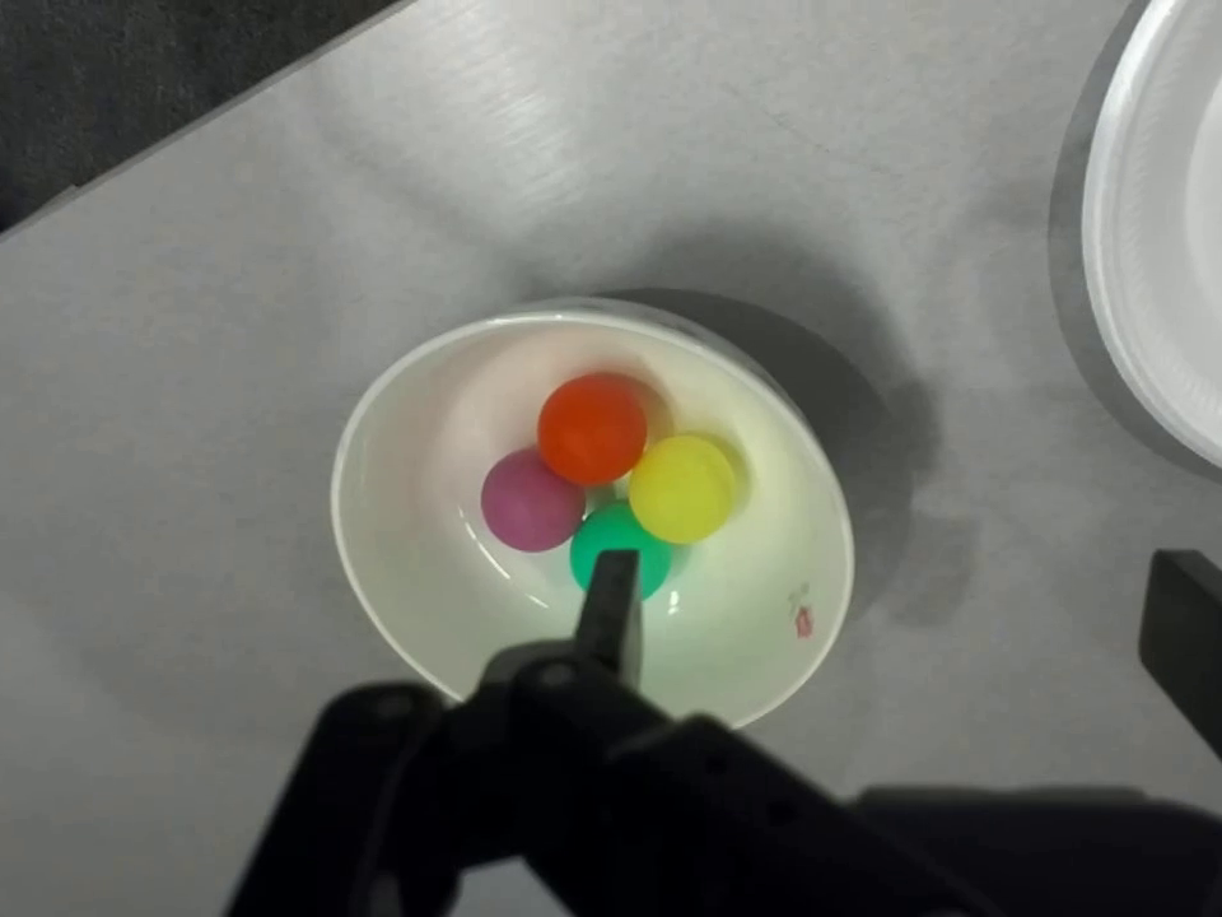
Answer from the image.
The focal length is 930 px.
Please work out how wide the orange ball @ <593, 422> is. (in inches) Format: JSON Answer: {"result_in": 1.5}
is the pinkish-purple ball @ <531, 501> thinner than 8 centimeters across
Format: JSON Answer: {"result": true}
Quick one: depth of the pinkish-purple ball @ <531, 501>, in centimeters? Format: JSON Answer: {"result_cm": 34.5}
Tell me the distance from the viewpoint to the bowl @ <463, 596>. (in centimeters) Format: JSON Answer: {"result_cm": 37.7}
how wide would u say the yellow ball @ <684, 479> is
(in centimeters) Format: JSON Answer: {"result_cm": 4.0}
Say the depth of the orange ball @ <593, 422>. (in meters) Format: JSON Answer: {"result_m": 0.332}
